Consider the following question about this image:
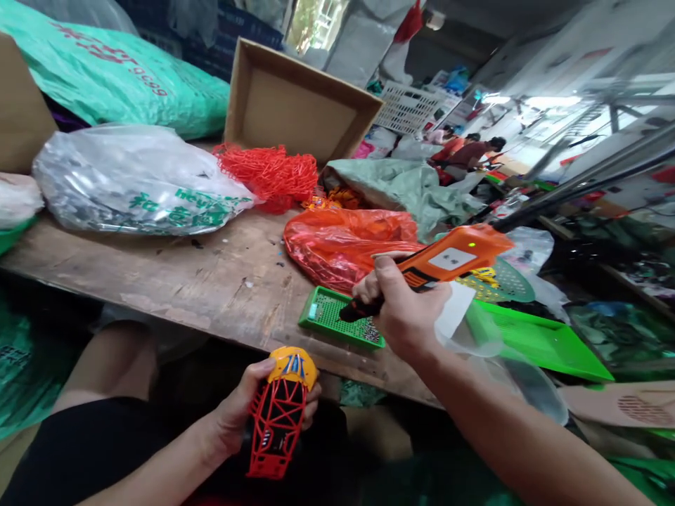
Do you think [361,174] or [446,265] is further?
[361,174]

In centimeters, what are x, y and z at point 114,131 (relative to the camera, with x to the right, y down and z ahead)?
(-34.2, -25.2, 28.9)

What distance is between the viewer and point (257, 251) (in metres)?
0.432

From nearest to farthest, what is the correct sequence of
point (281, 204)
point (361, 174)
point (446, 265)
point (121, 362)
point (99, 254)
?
1. point (446, 265)
2. point (99, 254)
3. point (121, 362)
4. point (281, 204)
5. point (361, 174)

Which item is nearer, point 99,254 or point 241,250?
point 99,254

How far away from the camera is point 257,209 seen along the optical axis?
52.0cm

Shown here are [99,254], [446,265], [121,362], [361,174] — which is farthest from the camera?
[361,174]

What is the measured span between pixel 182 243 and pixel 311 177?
0.370 m

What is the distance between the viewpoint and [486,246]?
0.599 feet

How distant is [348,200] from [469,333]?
53.9cm

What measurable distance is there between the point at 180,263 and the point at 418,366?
14.70 inches

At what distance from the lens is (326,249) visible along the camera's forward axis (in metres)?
0.455

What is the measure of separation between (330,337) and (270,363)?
0.126m

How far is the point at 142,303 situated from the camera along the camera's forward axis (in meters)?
0.256

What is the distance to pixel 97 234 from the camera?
29.4cm

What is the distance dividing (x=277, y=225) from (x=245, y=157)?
20.1 centimetres

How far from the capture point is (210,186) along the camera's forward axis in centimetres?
38.7

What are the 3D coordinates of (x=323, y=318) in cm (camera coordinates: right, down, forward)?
(-2.4, 14.3, 36.7)

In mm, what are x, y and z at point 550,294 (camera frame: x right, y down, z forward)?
(648, 169, 826)

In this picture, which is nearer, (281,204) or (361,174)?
(281,204)

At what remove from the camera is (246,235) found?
45.3cm

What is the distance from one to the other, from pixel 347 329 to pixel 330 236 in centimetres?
21.4

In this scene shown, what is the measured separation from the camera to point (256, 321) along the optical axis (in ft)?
1.048
